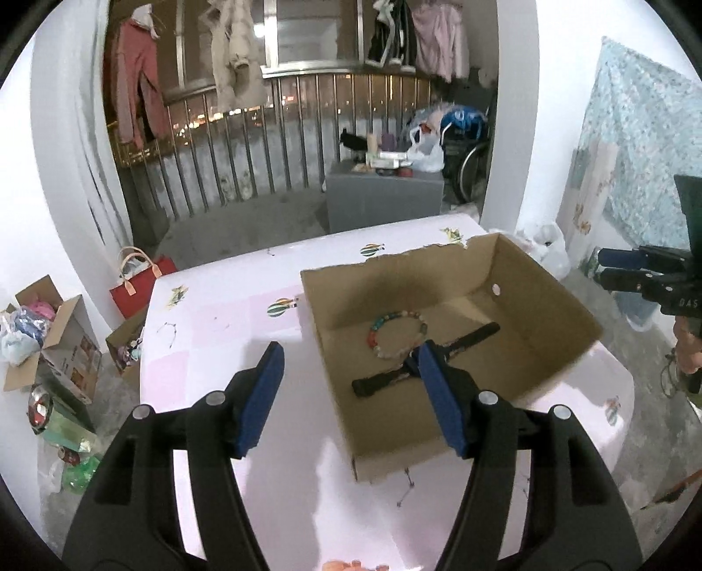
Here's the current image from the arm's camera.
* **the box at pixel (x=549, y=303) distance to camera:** 11.2 inches
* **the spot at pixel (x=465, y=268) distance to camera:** 15.3 inches
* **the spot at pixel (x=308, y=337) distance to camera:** 14.8 inches
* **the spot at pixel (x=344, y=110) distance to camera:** 75.2 inches
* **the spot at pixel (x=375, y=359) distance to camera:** 13.5 inches
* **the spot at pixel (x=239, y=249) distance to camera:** 59.3 inches
